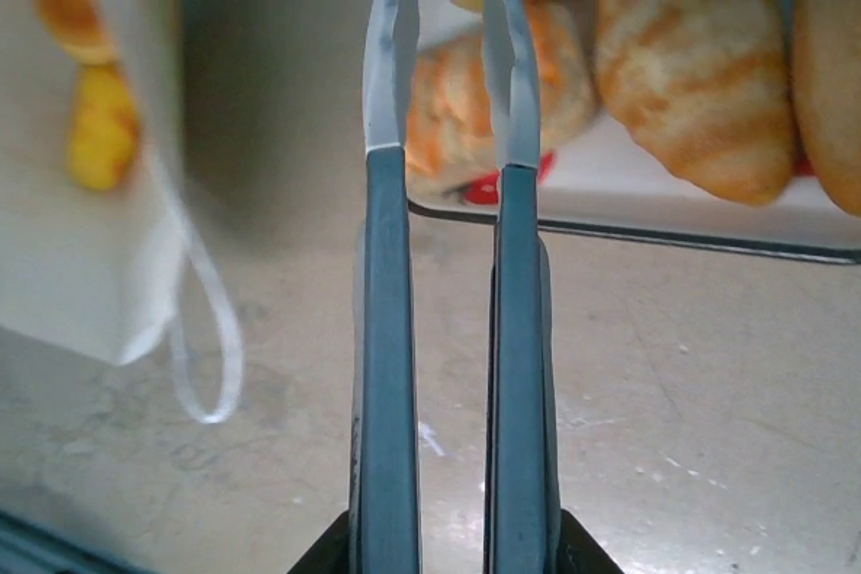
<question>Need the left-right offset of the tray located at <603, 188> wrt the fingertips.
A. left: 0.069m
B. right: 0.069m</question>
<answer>B. right: 0.069m</answer>
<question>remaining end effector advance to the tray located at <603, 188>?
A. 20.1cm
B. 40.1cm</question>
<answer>A. 20.1cm</answer>
